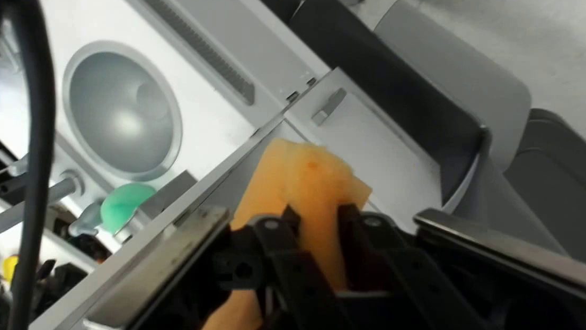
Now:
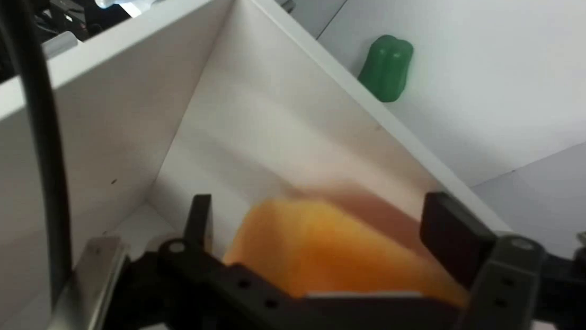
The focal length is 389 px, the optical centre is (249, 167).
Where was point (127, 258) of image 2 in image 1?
on the gripper
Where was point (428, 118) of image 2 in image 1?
hidden
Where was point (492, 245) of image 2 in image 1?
on the gripper
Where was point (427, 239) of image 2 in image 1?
on the gripper
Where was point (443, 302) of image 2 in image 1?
on the gripper
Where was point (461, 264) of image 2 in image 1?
on the gripper
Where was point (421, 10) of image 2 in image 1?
hidden
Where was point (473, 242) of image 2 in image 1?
on the gripper
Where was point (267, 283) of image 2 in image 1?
on the gripper
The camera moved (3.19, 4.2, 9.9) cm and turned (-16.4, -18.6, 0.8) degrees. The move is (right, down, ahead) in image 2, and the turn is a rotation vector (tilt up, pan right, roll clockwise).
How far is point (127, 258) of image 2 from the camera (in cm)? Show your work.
Match in image 1: it moves with the camera, so can't triangulate
Estimated depth ≈ 11.4 cm
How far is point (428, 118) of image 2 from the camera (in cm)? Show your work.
Match in image 1: hidden, so can't triangulate
Estimated depth ≈ 40.9 cm
